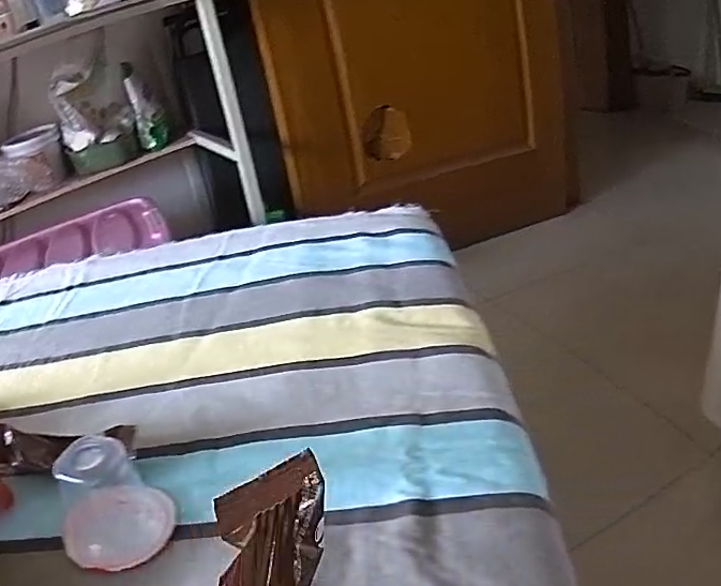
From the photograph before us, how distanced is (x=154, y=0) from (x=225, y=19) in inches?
9.18

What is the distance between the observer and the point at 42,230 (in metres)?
1.211

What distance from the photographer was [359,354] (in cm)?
33.3

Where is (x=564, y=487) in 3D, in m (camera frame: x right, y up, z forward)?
(0.303, -0.267, 0.902)

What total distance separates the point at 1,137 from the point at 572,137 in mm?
1409

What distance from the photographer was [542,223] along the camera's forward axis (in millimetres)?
1709

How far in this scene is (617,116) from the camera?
272.1 centimetres

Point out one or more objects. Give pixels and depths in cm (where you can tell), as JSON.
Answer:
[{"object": "tall brown foil wrapper", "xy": [272, 568], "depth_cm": 11.1}, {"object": "round translucent lid", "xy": [117, 530], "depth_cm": 23.7}, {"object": "small clear cup", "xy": [95, 466]}]

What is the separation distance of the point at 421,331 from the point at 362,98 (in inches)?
42.84

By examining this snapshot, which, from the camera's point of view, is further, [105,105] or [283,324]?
[105,105]

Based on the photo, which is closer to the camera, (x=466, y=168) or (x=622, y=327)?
(x=622, y=327)

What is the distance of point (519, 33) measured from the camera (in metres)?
1.480

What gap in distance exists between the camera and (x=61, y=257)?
1.057 m

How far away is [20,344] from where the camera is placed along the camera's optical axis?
0.400 m

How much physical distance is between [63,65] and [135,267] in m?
0.848

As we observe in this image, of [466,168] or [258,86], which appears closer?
[258,86]

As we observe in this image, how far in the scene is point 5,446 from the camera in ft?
0.907

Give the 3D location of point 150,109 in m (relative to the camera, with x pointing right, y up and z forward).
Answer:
(-0.418, 0.401, 1.308)
